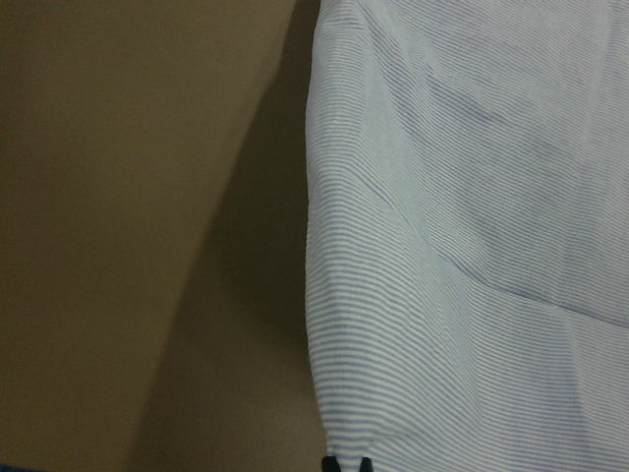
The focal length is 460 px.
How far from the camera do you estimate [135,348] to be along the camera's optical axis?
241 millimetres

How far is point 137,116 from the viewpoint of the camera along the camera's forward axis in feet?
0.83

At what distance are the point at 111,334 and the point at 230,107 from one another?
0.14 meters

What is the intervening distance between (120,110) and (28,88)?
0.154ft

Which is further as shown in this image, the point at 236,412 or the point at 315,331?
the point at 236,412

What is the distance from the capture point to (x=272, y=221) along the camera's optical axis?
0.26 meters

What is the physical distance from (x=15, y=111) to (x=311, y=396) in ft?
0.72

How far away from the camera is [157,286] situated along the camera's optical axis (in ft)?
0.81

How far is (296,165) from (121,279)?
11.6 cm

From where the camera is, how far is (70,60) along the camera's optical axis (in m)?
0.25

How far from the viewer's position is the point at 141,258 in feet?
0.81

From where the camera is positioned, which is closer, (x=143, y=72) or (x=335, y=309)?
(x=335, y=309)

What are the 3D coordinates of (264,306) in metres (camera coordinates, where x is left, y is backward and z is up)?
(0.028, -0.257, -0.038)

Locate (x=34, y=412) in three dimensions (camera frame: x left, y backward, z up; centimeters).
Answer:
(13.9, -22.7, -8.7)

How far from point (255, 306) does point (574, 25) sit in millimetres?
292

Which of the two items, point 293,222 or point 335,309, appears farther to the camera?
point 293,222

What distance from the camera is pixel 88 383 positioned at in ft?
0.77

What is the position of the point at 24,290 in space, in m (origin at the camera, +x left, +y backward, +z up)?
(0.148, -0.232, -0.026)

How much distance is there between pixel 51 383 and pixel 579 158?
343mm

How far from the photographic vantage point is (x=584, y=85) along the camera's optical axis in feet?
1.03

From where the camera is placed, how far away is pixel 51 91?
0.798ft
